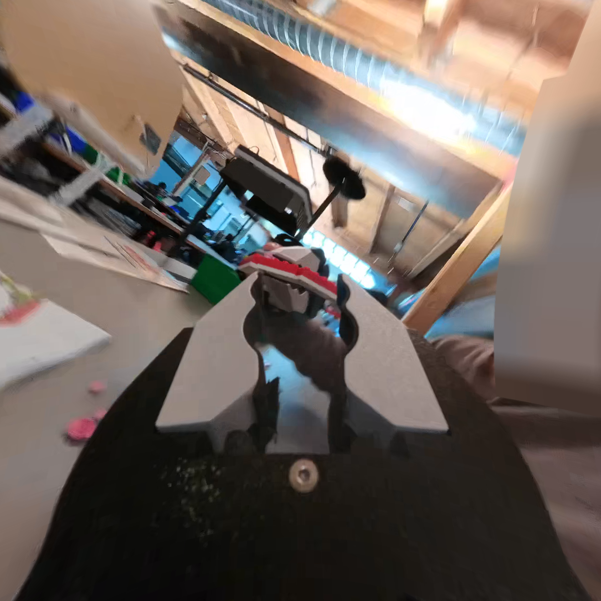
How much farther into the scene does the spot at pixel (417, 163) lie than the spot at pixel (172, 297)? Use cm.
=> Looks like 178 cm.
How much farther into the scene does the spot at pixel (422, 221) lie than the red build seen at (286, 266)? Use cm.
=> Looks like 432 cm.
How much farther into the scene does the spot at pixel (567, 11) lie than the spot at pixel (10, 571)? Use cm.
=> Looks like 149 cm.
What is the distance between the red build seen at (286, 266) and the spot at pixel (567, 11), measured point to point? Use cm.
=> Roughly 284 cm in a straight line.
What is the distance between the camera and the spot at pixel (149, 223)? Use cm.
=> It's about 208 cm away.
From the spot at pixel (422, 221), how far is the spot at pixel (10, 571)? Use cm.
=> Looks like 520 cm.
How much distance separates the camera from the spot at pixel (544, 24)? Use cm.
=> Somewhere near 170 cm.
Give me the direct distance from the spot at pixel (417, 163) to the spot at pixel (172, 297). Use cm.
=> Roughly 254 cm in a straight line.
